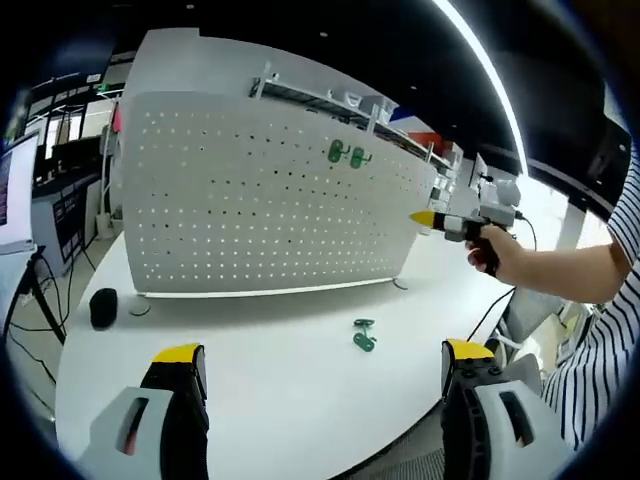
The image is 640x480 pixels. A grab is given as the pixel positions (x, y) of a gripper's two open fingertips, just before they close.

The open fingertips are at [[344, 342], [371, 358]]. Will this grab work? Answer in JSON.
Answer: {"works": false, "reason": "misses"}

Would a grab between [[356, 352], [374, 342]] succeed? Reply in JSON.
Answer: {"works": true}

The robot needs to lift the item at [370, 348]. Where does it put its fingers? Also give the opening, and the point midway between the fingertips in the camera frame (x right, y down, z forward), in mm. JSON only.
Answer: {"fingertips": [[349, 337], [375, 352]], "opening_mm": 59, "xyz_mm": [75, 185, 363]}

